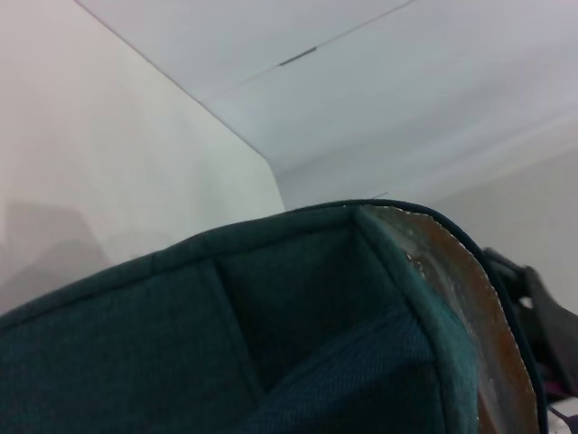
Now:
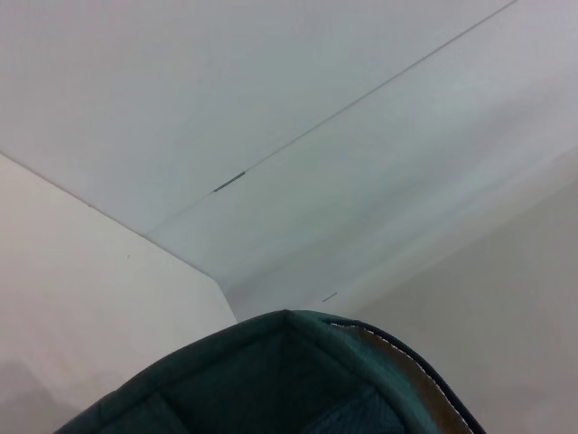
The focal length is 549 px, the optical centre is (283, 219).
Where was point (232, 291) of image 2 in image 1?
[282, 174]
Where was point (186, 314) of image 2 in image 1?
[233, 190]
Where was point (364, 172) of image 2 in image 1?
[447, 67]
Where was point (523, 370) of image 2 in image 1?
[561, 297]
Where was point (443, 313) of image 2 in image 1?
[492, 228]
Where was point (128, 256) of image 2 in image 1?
[182, 122]
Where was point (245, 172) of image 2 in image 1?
[315, 48]
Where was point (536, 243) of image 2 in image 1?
out of view
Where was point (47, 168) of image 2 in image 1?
[106, 11]
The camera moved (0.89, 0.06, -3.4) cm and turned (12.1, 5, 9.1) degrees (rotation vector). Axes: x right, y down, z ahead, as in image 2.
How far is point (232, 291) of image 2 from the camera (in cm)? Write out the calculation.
Same point in image 1: (282, 174)
Lens distortion: small
With the camera's turn undone = (282, 174) rotated by (-12.1, -5, -9.1) degrees = (236, 295)
Disparity in x = 236 - 232 = 4 px, too small to triangulate
Estimated depth ≈ 96.7 cm
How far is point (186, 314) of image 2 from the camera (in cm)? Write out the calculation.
Same point in image 1: (233, 190)
Lens distortion: small
With the camera's turn undone = (233, 190) rotated by (-12.1, -5, -9.1) degrees = (189, 319)
Disparity in y = 319 - 314 = 5 px, too small to triangulate
Estimated depth ≈ 65.3 cm
